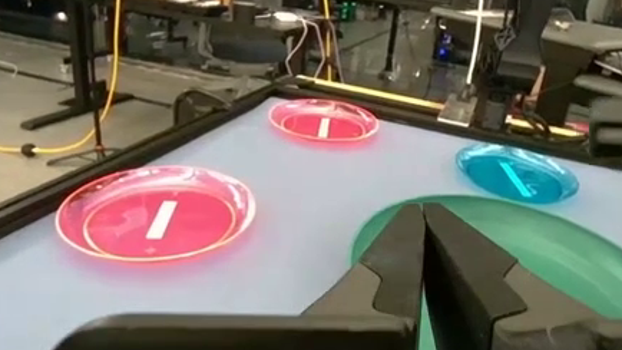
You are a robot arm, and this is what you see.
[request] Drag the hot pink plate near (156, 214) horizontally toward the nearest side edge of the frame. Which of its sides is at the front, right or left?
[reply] left
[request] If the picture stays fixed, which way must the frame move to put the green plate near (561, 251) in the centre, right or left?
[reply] right
